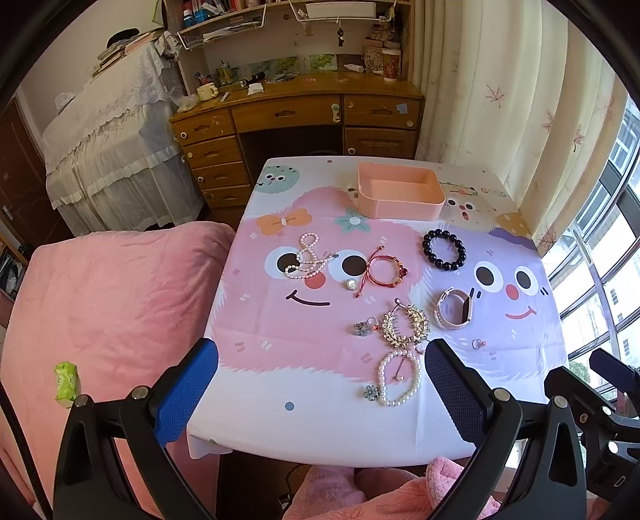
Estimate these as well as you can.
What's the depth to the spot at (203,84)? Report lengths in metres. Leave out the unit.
0.993
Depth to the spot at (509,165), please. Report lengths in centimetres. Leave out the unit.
46.5
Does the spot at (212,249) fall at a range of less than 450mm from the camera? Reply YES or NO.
NO
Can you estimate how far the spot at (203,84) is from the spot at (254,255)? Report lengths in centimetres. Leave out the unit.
130.4
